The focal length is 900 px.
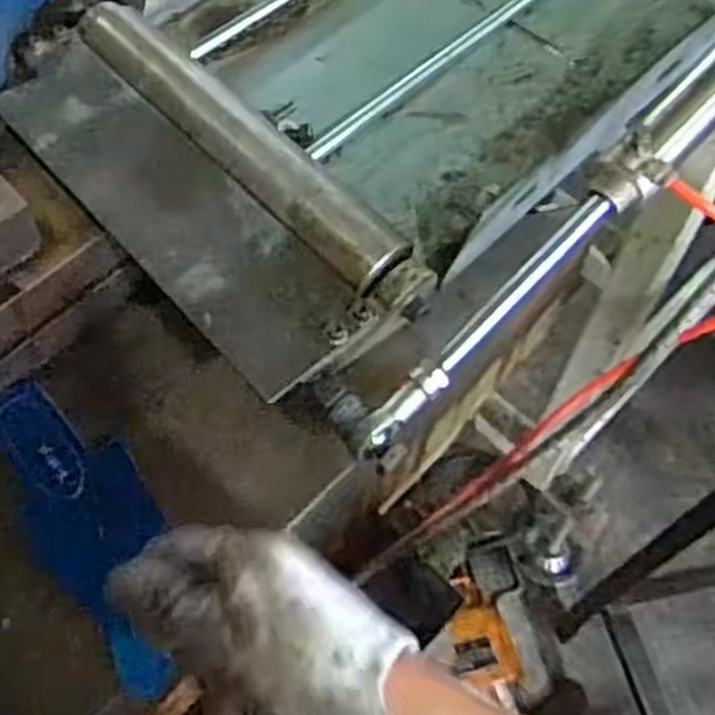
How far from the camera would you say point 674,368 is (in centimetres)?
155.8

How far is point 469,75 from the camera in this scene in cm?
64.0

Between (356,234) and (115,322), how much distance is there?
0.557 ft

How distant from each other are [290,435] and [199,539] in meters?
0.155

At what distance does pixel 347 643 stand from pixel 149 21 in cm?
46.8

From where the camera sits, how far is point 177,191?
0.544 metres

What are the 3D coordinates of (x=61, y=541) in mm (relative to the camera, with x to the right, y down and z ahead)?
(-173, 102, 540)

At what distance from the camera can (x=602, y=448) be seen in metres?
1.543

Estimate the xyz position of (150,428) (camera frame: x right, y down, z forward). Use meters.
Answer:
(-0.132, 0.041, 0.574)

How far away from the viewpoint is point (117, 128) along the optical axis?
0.559 meters

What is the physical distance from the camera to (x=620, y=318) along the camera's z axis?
0.893 metres

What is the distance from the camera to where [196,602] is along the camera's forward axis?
381mm

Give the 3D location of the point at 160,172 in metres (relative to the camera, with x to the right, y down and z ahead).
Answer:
(-0.125, -0.117, 0.548)

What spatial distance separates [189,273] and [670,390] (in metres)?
1.219

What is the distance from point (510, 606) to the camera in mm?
1387

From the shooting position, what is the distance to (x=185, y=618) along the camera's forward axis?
375 mm

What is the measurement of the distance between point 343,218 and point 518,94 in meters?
0.185
